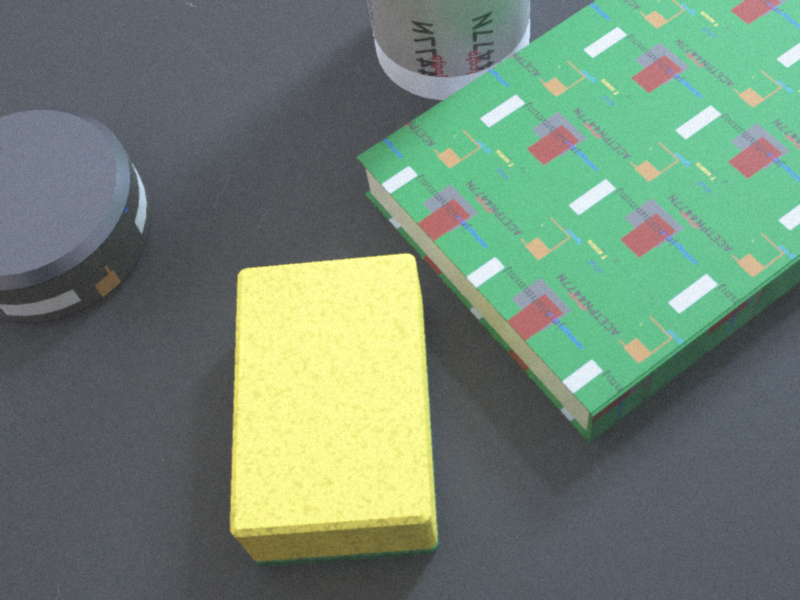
Let me know the depth of the sponge at pixel x=332, y=413. (Unit: millimetres) The distance from the camera to the sponge at pixel x=332, y=413 is 355 mm.
Range to pixel x=221, y=353, in millimetres? From the lens, pixel x=221, y=353 is about 414 mm away.
Do you think pixel x=751, y=266 or pixel x=708, y=9 is closer to the camera? For pixel x=751, y=266 versus pixel x=708, y=9, closer to the camera is pixel x=751, y=266.
